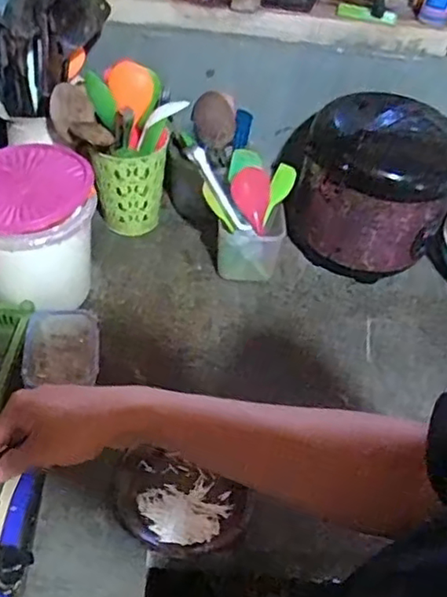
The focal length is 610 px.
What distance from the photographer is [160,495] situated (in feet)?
2.60

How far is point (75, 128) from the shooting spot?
0.97 m

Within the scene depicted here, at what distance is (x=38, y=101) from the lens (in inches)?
38.97

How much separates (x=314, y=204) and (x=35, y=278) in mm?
494

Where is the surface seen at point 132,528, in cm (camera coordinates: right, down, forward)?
(-11.9, 30.2, 76.2)

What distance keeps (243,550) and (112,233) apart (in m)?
0.64

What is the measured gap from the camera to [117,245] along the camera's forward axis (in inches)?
45.27

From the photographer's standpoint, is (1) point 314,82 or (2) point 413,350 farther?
(1) point 314,82

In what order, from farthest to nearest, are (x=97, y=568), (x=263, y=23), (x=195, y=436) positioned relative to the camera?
1. (x=263, y=23)
2. (x=97, y=568)
3. (x=195, y=436)

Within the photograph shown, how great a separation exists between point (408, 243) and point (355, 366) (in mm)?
237

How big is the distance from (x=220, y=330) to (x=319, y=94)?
0.48m

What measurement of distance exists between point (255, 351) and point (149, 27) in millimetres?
589

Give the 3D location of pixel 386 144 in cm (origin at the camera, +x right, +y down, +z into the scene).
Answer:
(25.6, -23.7, 100.3)

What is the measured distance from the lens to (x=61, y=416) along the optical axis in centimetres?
44.4

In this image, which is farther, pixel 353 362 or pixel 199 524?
pixel 353 362

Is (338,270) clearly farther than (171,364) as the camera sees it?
Yes

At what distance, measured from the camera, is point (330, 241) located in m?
1.11

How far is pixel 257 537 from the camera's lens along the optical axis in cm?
76.3

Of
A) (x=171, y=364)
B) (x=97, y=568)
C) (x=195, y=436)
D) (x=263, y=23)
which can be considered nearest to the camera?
(x=195, y=436)

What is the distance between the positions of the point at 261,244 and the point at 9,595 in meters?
0.66

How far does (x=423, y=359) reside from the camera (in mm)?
1024

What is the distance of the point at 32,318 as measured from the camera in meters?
0.91

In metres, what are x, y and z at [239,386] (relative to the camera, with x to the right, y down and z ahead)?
(0.026, 0.147, 0.994)
